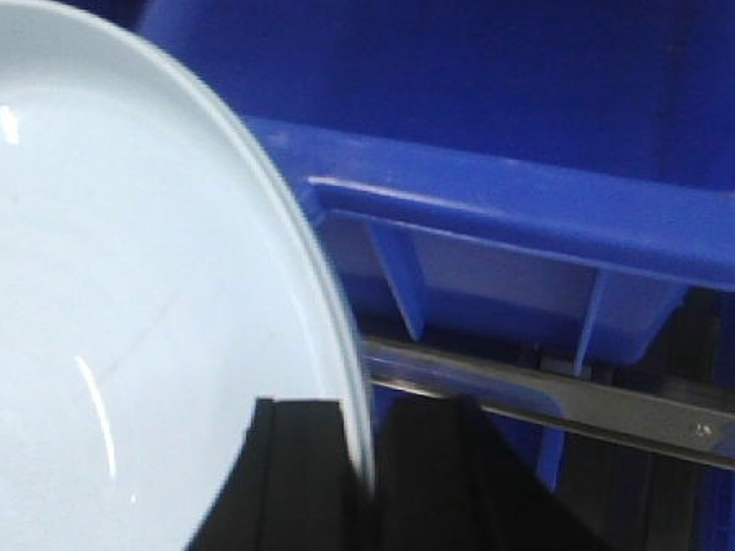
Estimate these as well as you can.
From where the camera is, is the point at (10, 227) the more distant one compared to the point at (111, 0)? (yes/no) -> No.
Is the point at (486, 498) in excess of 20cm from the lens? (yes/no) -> No.
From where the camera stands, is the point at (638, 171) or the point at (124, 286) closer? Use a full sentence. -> When the point at (638, 171) and the point at (124, 286) are compared by distance to the camera, the closer is the point at (124, 286).
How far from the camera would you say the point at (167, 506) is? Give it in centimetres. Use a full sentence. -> In this image, the depth of the point at (167, 506) is roughly 13.7cm.
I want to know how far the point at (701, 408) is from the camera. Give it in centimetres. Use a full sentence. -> The distance between the lens and the point at (701, 408) is 31.3cm.
